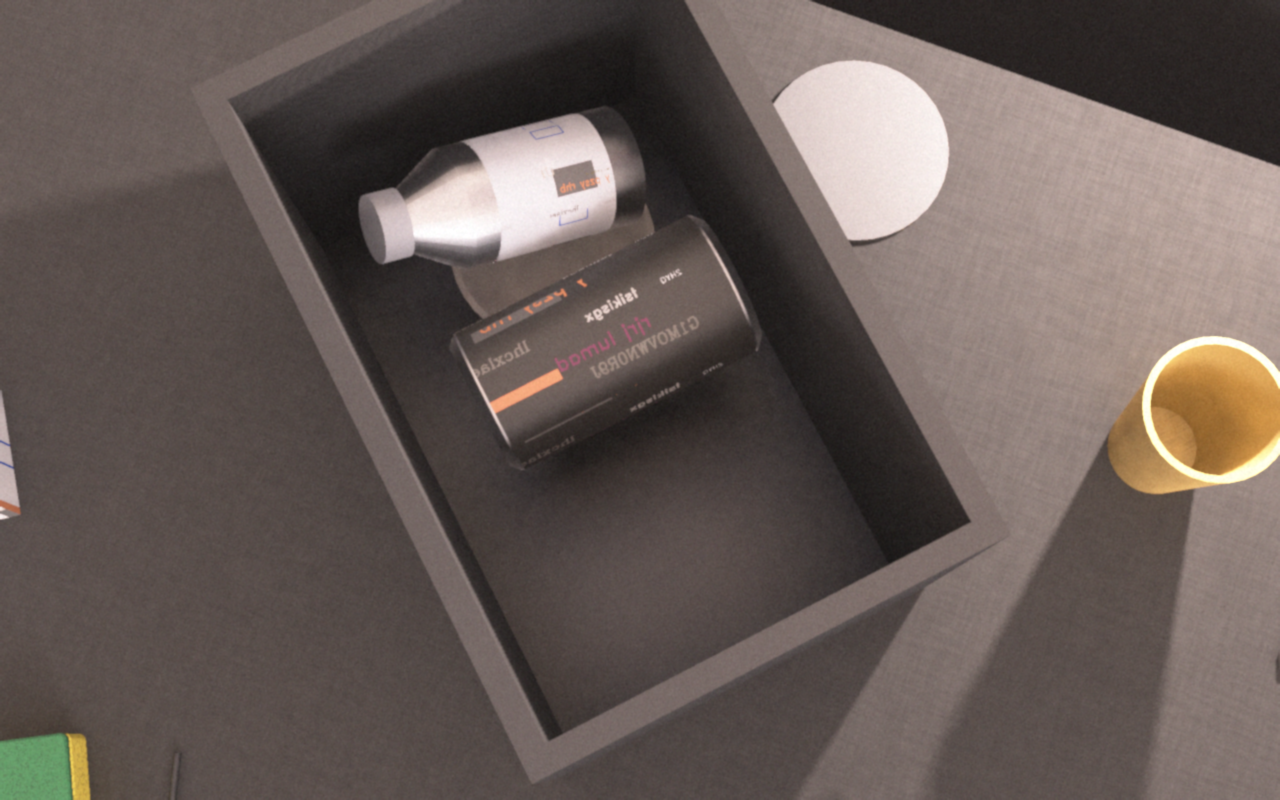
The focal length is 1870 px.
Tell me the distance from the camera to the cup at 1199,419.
It's 90.9 centimeters away.
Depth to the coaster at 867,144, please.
About 95.1 centimeters.
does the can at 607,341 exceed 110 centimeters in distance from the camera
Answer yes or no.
No.
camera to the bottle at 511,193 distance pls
The camera is 78.9 centimeters from the bottle at 511,193.
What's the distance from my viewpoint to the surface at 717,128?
Depth: 79.8 centimeters.
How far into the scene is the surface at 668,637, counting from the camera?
Estimated at 90.5 centimeters.
